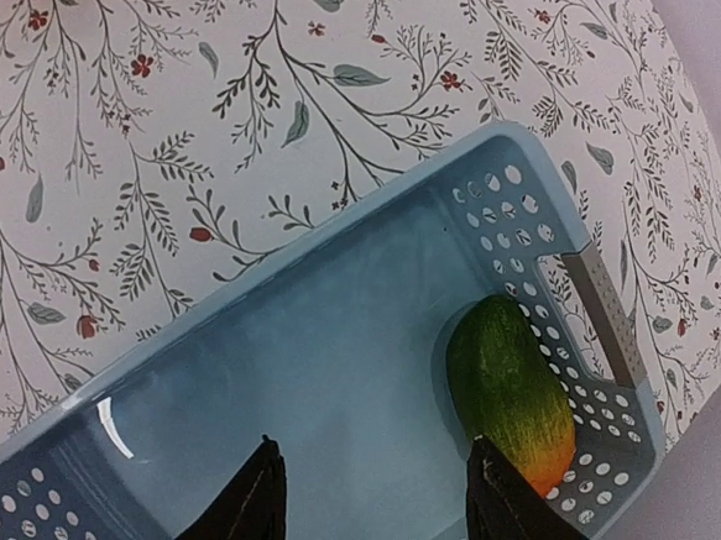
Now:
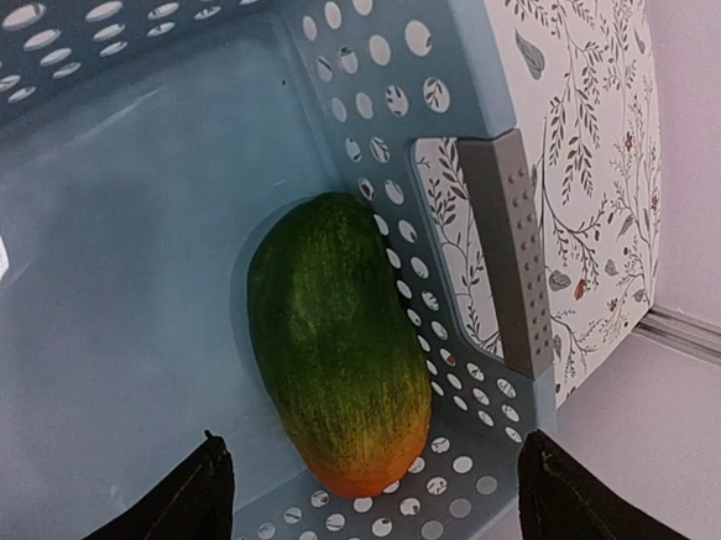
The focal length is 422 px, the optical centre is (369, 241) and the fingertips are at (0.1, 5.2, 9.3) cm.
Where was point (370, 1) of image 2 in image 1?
[498, 183]
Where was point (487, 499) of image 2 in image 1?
[623, 488]
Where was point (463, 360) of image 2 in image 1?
[590, 389]
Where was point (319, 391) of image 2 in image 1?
[503, 417]
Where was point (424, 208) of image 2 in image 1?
[550, 296]
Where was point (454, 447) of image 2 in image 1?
[595, 458]
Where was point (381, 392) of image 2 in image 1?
[541, 414]
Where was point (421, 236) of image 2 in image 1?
[550, 313]
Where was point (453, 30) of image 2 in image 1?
[547, 199]
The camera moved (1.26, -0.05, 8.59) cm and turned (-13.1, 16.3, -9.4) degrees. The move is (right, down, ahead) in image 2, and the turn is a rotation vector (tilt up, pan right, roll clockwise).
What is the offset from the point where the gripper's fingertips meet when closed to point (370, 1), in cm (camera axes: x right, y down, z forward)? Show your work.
In image 1: (498, 183)
Lens distortion: too large to triangulate
Estimated depth ≈ 9.6 cm
Right of the camera ≈ 0.0 cm
Down from the camera ≈ -6.1 cm
Offset = (right, down, depth) - fingertips = (0.0, -6.1, 9.6) - (0.1, 5.2, 9.3) = (-0.1, -11.3, 0.3) cm
If I closed now, would that point be between the fingertips? no
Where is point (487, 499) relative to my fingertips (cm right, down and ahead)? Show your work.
In image 1: (623, 488)
Lens distortion: too large to triangulate
Estimated depth ≈ 14.5 cm
Right of the camera ≈ 4.8 cm
Down from the camera ≈ 10.5 cm
Offset = (right, down, depth) - fingertips = (4.8, 10.5, 14.5) - (0.1, 5.2, 9.3) = (4.7, 5.3, 5.2) cm
If I closed now, would that point be between the fingertips? no
